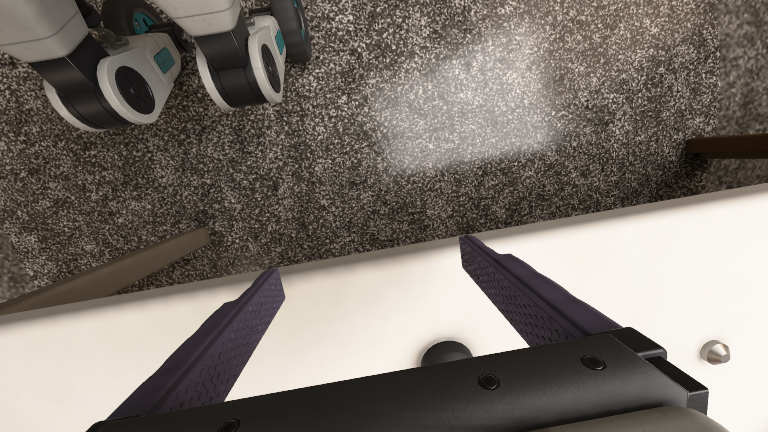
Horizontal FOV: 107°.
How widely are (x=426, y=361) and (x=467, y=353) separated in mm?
38

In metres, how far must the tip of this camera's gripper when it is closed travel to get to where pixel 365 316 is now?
0.082

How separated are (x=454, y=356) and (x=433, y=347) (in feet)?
0.073

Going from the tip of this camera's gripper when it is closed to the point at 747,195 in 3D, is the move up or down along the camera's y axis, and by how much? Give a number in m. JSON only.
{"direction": "up", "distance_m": 0.056}

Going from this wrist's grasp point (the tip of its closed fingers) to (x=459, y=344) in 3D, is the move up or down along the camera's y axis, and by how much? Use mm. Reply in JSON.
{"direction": "down", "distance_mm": 84}

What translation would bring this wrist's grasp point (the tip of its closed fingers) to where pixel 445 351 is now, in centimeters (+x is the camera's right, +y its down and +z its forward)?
(6.4, 8.5, 5.3)

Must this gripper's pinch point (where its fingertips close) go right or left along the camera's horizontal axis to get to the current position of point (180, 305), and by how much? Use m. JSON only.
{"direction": "left", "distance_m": 0.172}

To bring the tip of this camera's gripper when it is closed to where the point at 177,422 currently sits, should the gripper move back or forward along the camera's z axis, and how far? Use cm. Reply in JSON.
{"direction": "back", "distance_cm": 13.8}

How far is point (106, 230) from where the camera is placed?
96.1 cm

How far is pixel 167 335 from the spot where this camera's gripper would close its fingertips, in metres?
0.206

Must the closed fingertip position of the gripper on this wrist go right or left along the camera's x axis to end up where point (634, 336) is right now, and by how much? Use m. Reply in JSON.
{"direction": "right", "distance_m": 0.081}

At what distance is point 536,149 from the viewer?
98.5 centimetres

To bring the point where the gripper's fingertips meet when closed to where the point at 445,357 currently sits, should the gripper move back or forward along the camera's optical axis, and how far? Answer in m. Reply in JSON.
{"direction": "forward", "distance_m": 0.049}

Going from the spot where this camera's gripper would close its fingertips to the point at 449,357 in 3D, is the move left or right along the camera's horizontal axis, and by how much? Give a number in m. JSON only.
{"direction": "right", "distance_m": 0.067}

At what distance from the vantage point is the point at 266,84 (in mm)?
512

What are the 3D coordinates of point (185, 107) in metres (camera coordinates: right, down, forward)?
(-0.626, -0.342, 0.901)

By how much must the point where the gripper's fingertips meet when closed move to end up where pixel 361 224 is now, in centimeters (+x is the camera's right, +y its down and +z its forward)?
(-7.0, -0.7, 79.9)

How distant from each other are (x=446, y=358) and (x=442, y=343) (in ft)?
0.056

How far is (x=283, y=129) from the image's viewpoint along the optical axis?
3.047ft

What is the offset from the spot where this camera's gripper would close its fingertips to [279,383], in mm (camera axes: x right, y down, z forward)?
(-91, 123, 68)
